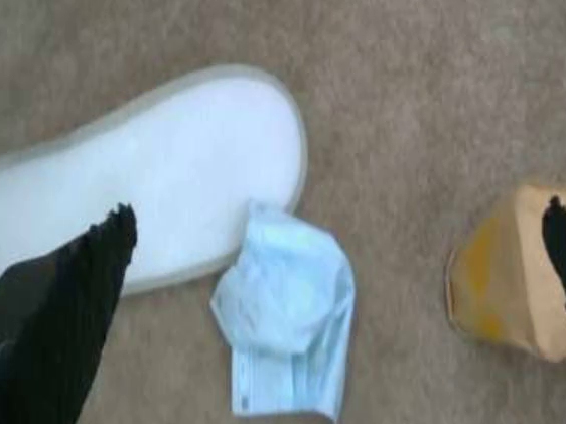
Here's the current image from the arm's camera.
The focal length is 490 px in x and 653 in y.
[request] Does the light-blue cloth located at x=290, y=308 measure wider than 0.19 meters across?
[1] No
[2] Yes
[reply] 1
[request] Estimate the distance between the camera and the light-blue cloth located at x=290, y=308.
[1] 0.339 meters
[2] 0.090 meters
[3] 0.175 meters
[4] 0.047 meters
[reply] 1
